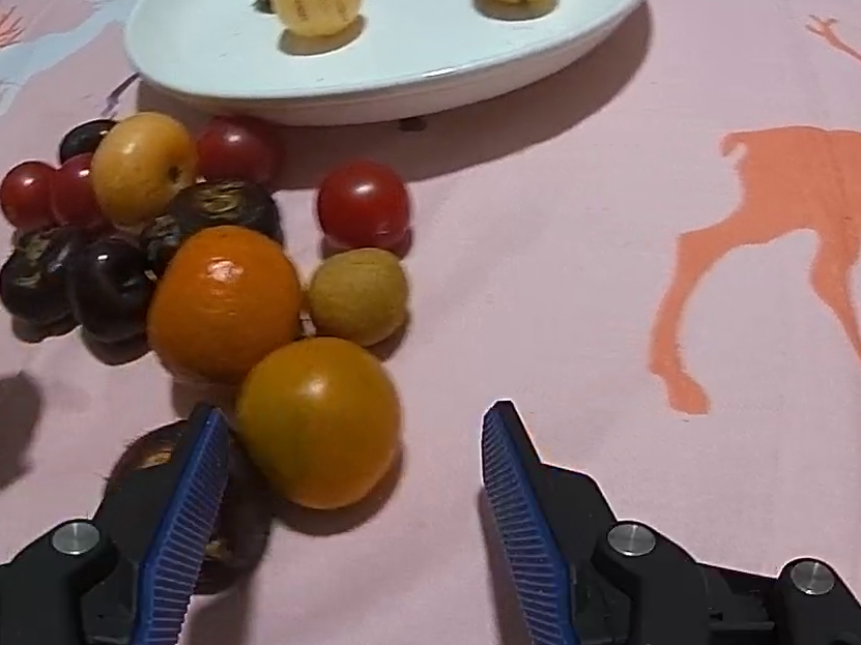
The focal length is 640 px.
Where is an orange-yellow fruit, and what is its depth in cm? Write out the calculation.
Position in the image: (318, 421)
Edges: (273, 353), (374, 490)
Apparent size = √((374 - 273)² + (490 - 353)²) = 170 px
True size ≈ 3.8 cm
Depth = focal length × true size / apparent size = 640 × 3.8 / 170 = 14.3 cm
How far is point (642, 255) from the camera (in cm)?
17.7
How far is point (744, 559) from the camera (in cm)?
11.1
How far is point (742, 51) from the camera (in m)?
0.24
